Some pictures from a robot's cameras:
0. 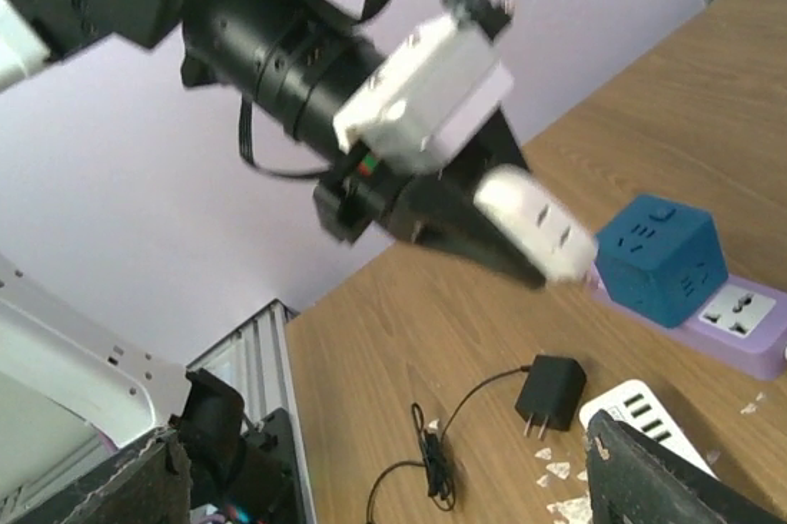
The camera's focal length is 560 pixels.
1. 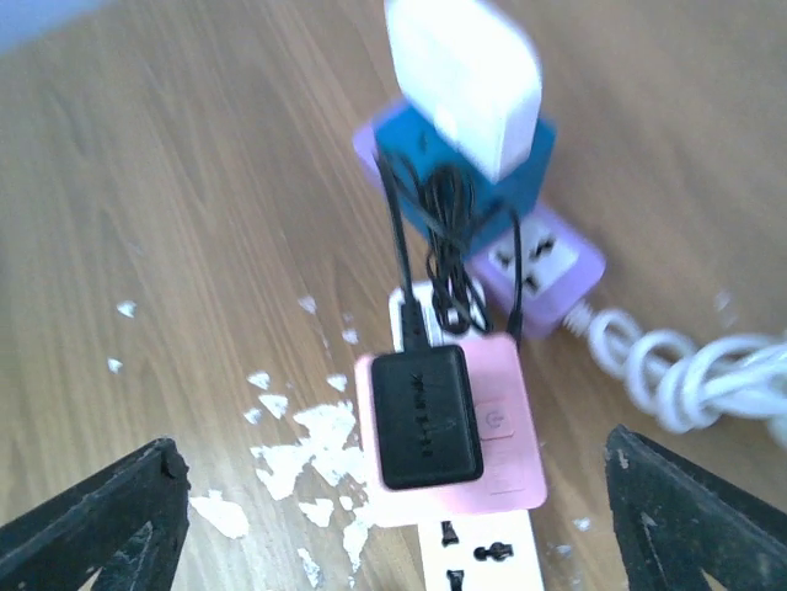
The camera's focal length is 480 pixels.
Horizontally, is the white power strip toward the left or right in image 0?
Right

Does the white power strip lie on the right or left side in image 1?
Right

